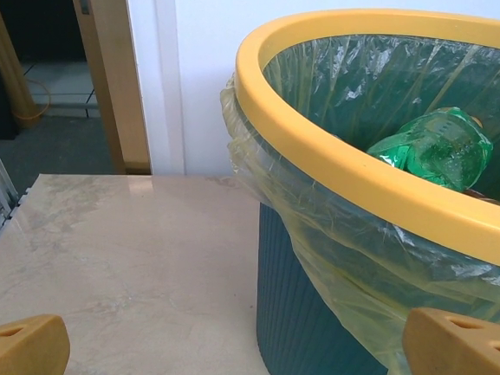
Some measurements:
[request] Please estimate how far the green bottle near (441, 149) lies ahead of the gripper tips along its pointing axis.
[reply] around 12.9 centimetres
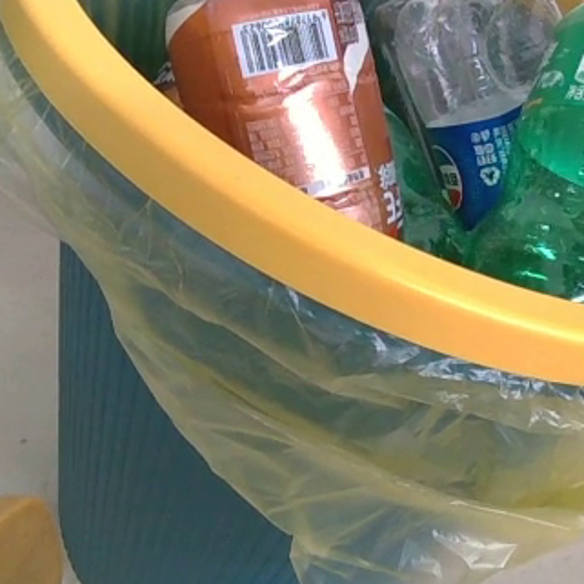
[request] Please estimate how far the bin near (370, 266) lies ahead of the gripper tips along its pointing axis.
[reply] around 5.2 centimetres
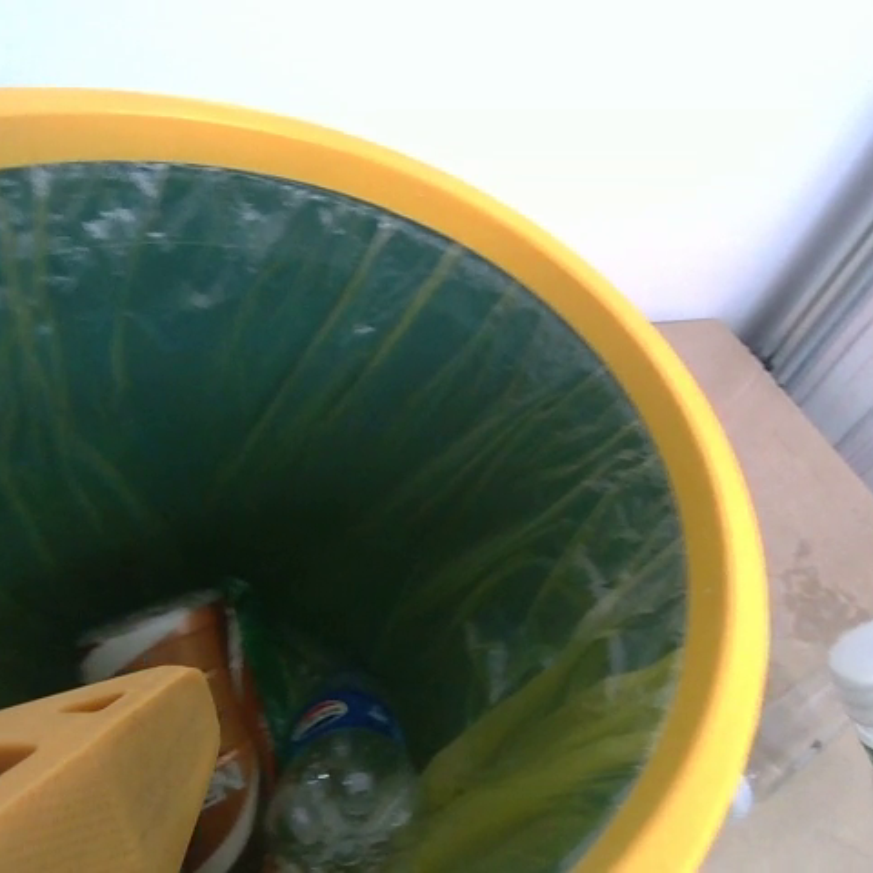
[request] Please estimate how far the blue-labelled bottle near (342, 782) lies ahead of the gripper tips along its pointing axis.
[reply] around 13.3 centimetres
